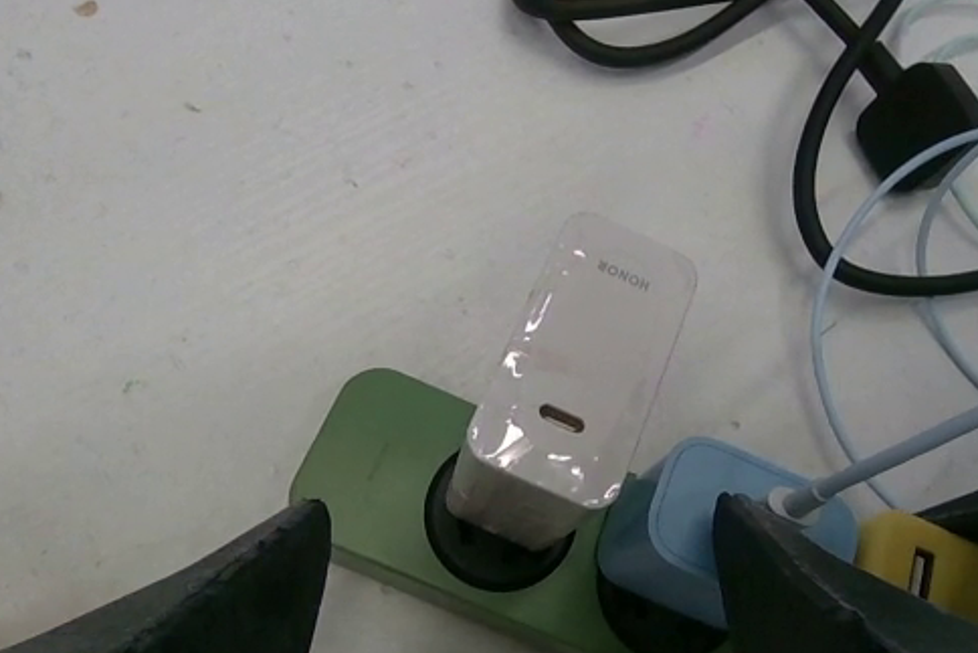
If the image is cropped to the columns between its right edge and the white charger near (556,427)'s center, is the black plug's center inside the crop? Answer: Yes.
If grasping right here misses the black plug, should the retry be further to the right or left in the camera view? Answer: Right.
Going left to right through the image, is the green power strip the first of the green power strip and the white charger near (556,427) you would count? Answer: Yes.
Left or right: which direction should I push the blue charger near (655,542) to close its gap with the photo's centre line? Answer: Left.
